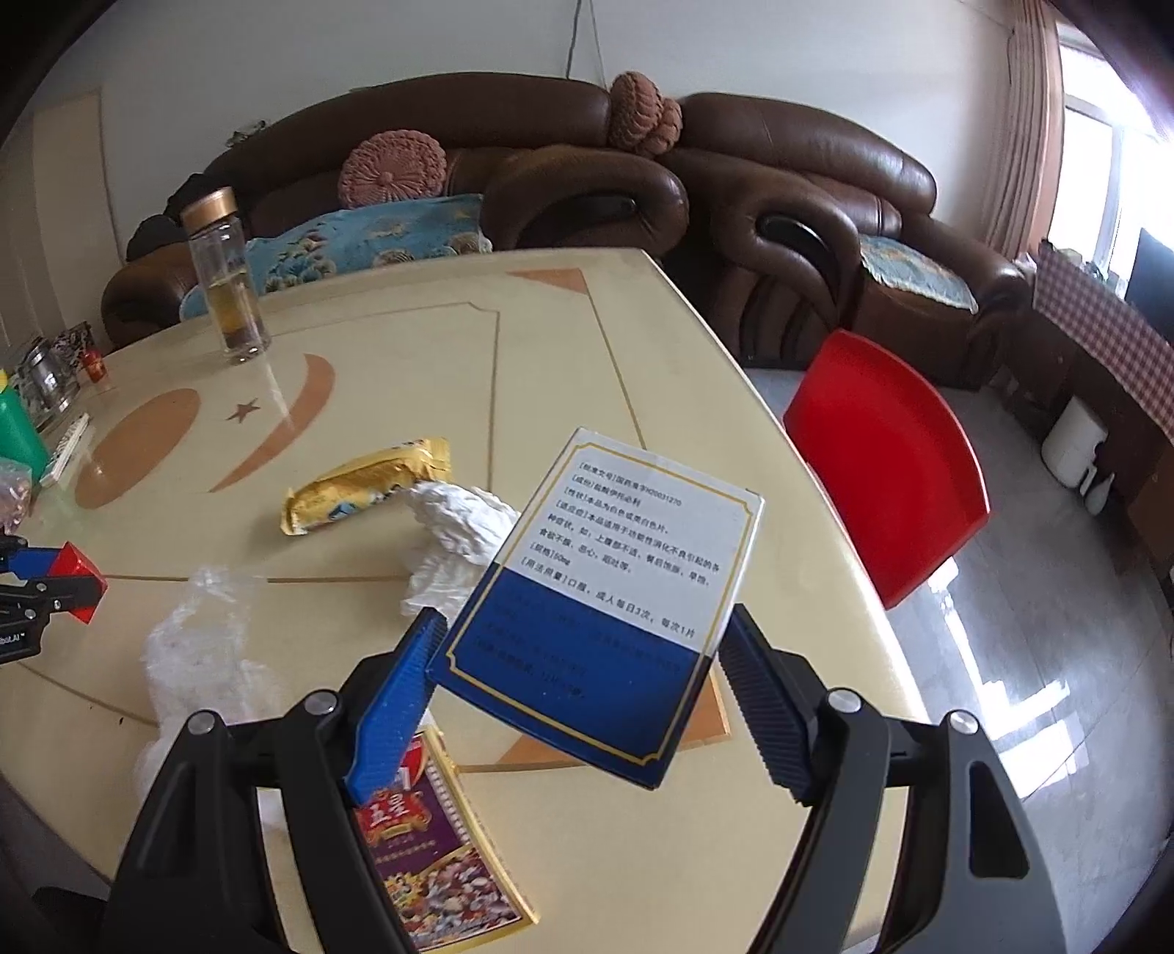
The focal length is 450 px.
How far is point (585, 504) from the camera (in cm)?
12.1
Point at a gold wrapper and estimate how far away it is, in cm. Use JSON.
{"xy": [365, 481], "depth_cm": 23.6}
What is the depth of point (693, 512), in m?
0.119
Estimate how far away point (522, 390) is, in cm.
33.9
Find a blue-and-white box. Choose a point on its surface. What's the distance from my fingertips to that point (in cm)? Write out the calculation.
Where the fingertips would meet: at (585, 619), depth ≈ 12.9 cm
Blue-and-white box: at (588, 634), depth ≈ 10.2 cm
Ahead = object depth - fingertip depth = 10.2 - 12.9 = -2.7 cm
Right of the fingertips ≈ 0.1 cm
Down from the fingertips ≈ -0.4 cm
Distance = √(ahead² + right² + down²) = √((-2.7)² + 0.1² + (-0.4)²) = 2.7 cm
